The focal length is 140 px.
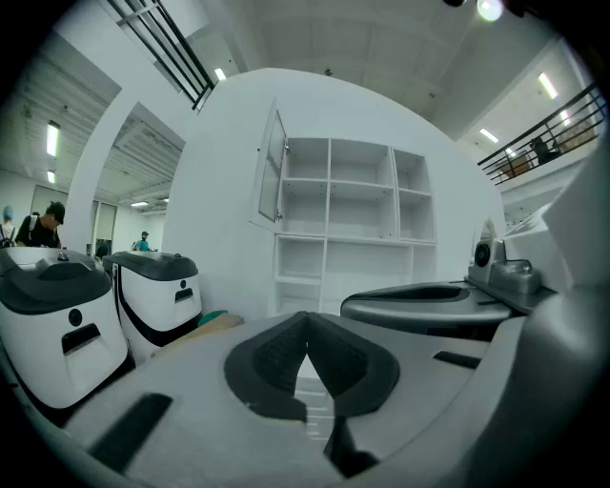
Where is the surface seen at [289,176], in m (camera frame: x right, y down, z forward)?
(-0.115, -0.481, 0.996)

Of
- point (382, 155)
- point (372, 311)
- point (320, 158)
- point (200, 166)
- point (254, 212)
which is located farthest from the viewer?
point (200, 166)

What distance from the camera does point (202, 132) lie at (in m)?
1.214

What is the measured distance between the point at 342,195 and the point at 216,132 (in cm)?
151.2

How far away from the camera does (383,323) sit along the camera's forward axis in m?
0.066

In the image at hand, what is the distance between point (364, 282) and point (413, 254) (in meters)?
0.445

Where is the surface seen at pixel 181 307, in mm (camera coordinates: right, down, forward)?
(-760, 402, 682)

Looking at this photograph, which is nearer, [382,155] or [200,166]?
[382,155]

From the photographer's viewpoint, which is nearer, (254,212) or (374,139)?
(254,212)

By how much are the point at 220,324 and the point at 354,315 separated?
3.214 ft

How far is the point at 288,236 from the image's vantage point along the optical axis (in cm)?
76.8

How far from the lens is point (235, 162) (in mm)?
1117

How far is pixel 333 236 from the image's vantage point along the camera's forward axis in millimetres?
752

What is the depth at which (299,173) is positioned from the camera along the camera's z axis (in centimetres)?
103.8

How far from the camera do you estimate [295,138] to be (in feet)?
2.705

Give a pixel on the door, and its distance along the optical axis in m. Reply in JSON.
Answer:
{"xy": [271, 166], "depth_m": 0.613}

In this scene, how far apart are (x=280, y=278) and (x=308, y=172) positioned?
31.50 inches

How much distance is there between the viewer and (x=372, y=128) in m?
1.056
